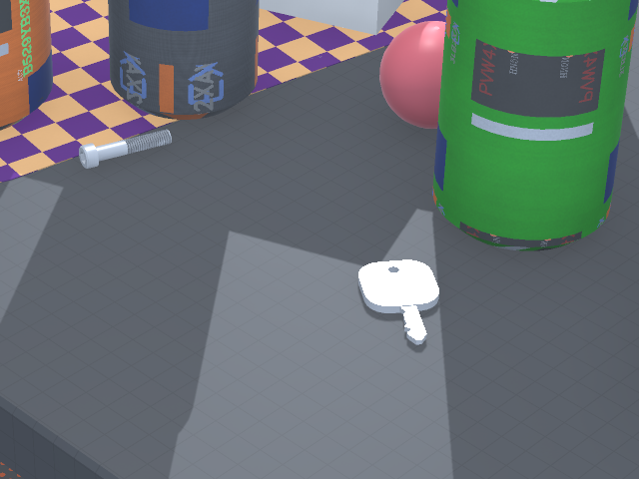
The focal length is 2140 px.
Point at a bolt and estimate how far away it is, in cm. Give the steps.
Pixel: (121, 148)
Edge pixels: (79, 158), (169, 135)
Size in pixels = sqrt((169 - 79)^2 + (158 - 135)^2) = 93 px
Actual size ≈ 3.7 cm
Distance from the camera = focal length * actual size / size in pixels = 2140 * 3.7 / 93 = 85.1 cm
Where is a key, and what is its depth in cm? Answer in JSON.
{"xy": [400, 291], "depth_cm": 76.3}
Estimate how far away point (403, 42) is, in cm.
83.9
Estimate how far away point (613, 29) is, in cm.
74.0
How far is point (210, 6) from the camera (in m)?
0.824
